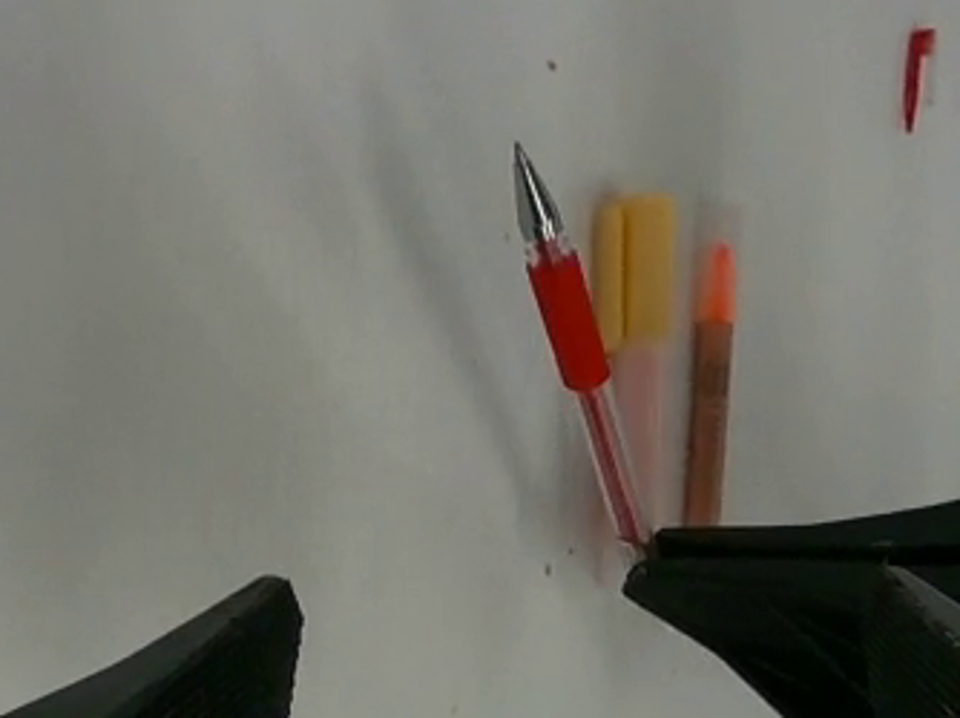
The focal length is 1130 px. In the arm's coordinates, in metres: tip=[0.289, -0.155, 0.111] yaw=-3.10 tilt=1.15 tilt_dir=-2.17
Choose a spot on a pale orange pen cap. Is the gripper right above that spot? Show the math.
Pale orange pen cap: at (633, 271)
Going straight down, the gripper lands at: (131, 537)
Error right in the picture ~ 0.145 m
Error up in the picture ~ 0.059 m
Picture right, in the arm's axes = (cos(yaw), sin(yaw)) = (cos(-3.10), sin(-3.10)) = (-0.999, -0.042)
Picture up, in the arm's axes = (-sin(yaw), cos(yaw)) = (0.042, -0.999)
Move = error right * picture right + error up * picture up = 0.145 * (-0.999, -0.042) + 0.059 * (0.042, -0.999) = (-0.142, -0.065) m
Target = tip + move = (0.289, -0.155) + (-0.142, -0.065) = (0.147, -0.220) m
Distance to move = sqrt((-0.142)**2 + (-0.065)**2) = 0.156 m
Lined up (within 0.02 m)? 0.156 >= 0.02, so no
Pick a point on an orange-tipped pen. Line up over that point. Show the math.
Orange-tipped pen: at (711, 409)
Going straight down, the gripper lands at: (131, 537)
Error right in the picture ~ 0.203 m
Error up in the picture ~ 0.020 m
Picture right, in the arm's axes = (cos(yaw), sin(yaw)) = (cos(-3.10), sin(-3.10)) = (-0.999, -0.042)
Picture up, in the arm's axes = (-sin(yaw), cos(yaw)) = (0.042, -0.999)
Move = error right * picture right + error up * picture up = 0.203 * (-0.999, -0.042) + 0.020 * (0.042, -0.999) = (-0.202, -0.029) m
Target = tip + move = (0.289, -0.155) + (-0.202, -0.029) = (0.087, -0.184) m
Distance to move = sqrt((-0.202)**2 + (-0.029)**2) = 0.204 m
Lined up before the move (within 0.02 m)? 0.204 >= 0.02, so no
